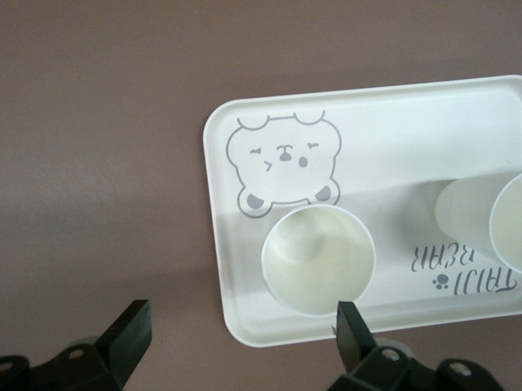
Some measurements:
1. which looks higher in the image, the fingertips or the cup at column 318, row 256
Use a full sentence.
In the image, the cup at column 318, row 256 appears higher than the fingertips.
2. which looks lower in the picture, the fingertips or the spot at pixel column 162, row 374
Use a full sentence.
The spot at pixel column 162, row 374 is lower in the picture.
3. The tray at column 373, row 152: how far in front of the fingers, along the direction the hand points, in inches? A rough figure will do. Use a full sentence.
The axial distance from the jaws to the tray at column 373, row 152 is 5 in.
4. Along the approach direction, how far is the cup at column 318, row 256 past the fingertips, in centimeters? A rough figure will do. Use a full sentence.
Looking down the gripper's axis, the fingertips are behind the cup at column 318, row 256 by 12 cm.
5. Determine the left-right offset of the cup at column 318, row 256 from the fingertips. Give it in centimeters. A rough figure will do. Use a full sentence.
The left-right offset of the cup at column 318, row 256 with respect to the end effector is 6 cm right.
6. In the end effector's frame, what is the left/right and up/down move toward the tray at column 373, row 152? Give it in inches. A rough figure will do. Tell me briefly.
Go 4 in right and 4 in up.
